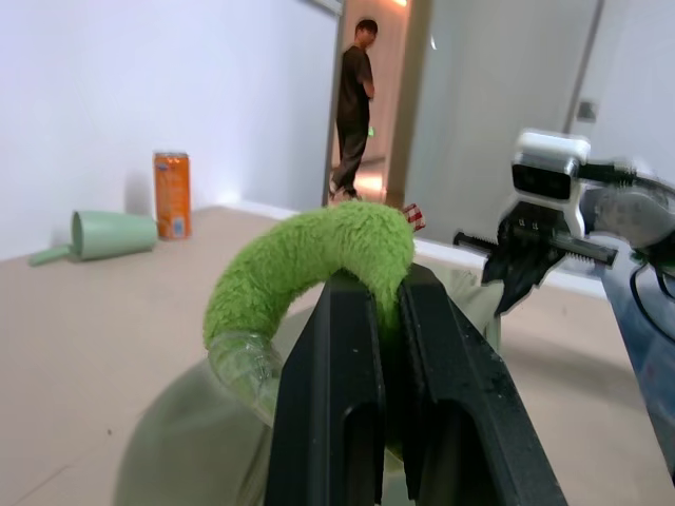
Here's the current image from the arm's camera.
Find the distance between the spot at pixel 222,187 and the camera. Give it in centimeters. Format: JSON Answer: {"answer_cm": 90.0}
What distance is the green plush keychain at 317,258 from the camera at? Give it in centimeters. Format: JSON Answer: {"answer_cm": 9.3}
is the spot at pixel 619,450 more distant from the lens than the spot at pixel 617,344
Format: JSON Answer: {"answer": false}
